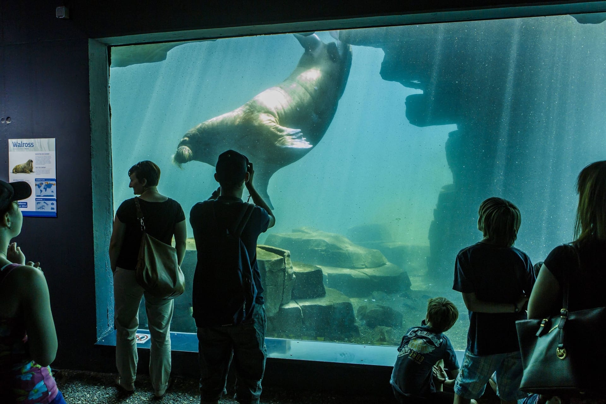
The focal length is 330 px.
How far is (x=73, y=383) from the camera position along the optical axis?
2.99 meters

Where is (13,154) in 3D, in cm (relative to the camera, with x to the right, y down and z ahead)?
(-285, -46, 329)

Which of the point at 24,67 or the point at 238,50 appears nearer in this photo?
the point at 24,67

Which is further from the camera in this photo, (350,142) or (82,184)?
(350,142)

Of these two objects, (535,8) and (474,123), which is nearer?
(535,8)

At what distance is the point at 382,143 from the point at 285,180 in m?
16.5

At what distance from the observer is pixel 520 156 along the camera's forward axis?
19.5 meters

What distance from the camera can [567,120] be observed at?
20.8m

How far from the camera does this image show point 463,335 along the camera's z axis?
28.6 ft

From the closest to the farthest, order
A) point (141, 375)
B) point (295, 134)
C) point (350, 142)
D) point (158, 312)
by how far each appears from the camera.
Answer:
point (158, 312) → point (141, 375) → point (295, 134) → point (350, 142)

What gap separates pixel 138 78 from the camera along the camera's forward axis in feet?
91.5

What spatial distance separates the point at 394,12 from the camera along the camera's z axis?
2771 millimetres

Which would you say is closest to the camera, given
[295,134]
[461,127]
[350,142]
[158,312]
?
[158,312]

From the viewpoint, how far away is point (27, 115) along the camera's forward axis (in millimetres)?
3270

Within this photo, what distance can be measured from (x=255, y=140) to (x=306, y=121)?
1.78 meters

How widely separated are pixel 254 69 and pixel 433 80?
1245 cm

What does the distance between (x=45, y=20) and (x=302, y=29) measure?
8.13 feet

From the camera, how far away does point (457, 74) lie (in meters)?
12.8

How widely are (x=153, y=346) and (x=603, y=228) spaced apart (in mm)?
2805

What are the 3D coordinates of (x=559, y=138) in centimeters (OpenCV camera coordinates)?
(1690, -421, 2198)

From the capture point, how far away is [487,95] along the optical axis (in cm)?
1644

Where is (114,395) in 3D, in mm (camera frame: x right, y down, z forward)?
(-1567, 1604, 2775)

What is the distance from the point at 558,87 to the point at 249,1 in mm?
24186
